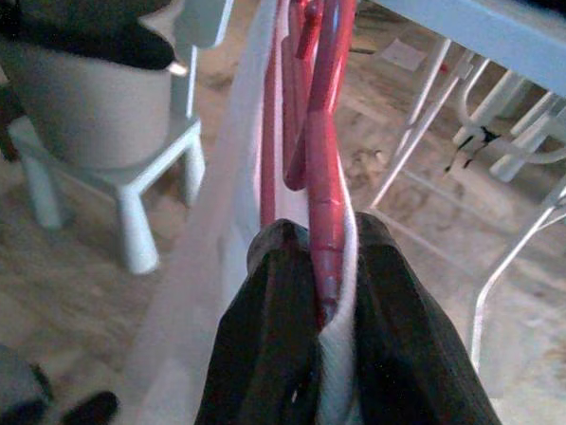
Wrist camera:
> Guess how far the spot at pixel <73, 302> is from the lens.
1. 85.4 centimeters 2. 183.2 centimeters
1
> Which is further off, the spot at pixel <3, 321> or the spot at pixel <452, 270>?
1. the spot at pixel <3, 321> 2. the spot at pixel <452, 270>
2
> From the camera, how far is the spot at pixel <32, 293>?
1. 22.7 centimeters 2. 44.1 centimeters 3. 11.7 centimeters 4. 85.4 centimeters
4
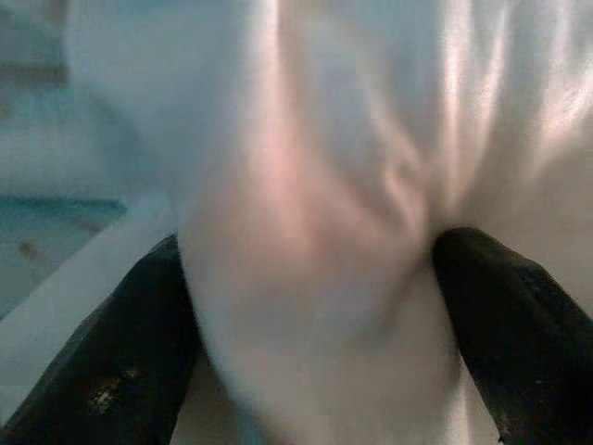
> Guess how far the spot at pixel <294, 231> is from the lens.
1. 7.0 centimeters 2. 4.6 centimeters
1
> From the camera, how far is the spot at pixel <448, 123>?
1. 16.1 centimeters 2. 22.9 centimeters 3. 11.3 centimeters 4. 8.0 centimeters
4
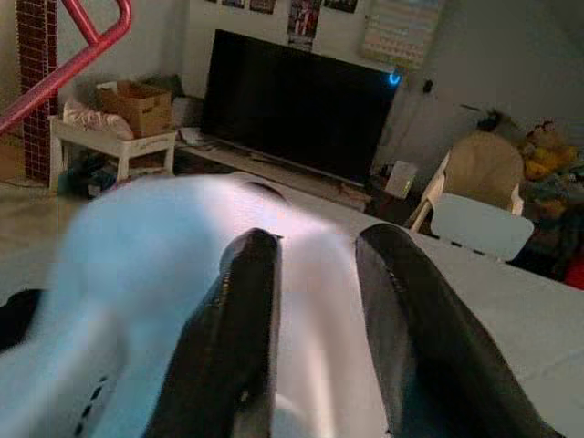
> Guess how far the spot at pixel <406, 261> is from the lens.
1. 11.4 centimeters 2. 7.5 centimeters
2
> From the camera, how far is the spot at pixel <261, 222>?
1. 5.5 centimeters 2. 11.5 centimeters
2
